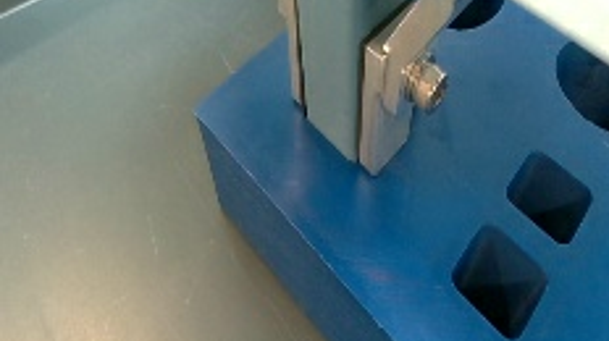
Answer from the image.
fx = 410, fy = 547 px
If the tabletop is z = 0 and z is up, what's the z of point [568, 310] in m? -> 0.042 metres.
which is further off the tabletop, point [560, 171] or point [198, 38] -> Point [560, 171].
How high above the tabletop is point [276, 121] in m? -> 0.045 metres.
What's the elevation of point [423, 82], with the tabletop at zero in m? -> 0.083 metres.
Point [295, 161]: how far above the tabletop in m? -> 0.044 metres.
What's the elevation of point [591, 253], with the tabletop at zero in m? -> 0.043 metres.
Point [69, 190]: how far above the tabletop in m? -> 0.000 metres.
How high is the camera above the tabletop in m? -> 0.163 metres.
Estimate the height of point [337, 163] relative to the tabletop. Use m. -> 0.044 metres.
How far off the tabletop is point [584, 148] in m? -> 0.047 metres.
